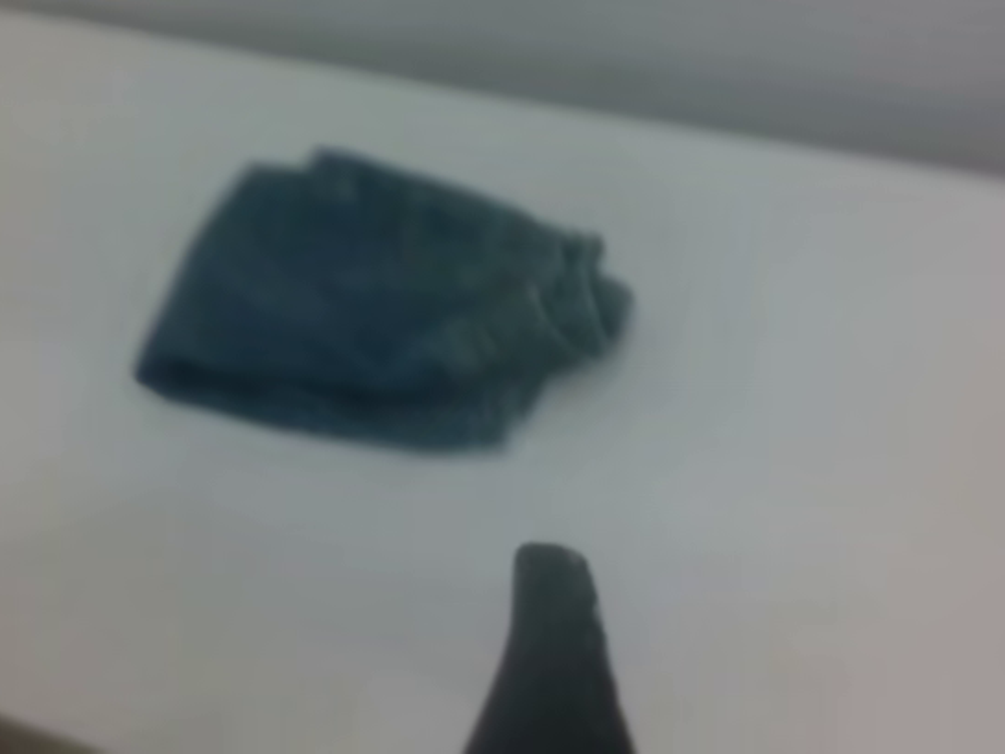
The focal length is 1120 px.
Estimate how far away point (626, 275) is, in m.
0.757
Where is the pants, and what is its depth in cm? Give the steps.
Location: (362, 319)
Endpoints: (186, 254), (568, 368)
Span in the image = √((568 - 186)² + (368 - 254)²) = 399 px
Real span ≈ 25.5 cm
Depth = focal length · real span / span in the image = 1120 · 25.5 / 399 = 71.6 cm
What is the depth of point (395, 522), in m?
0.626
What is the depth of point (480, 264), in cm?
70.2
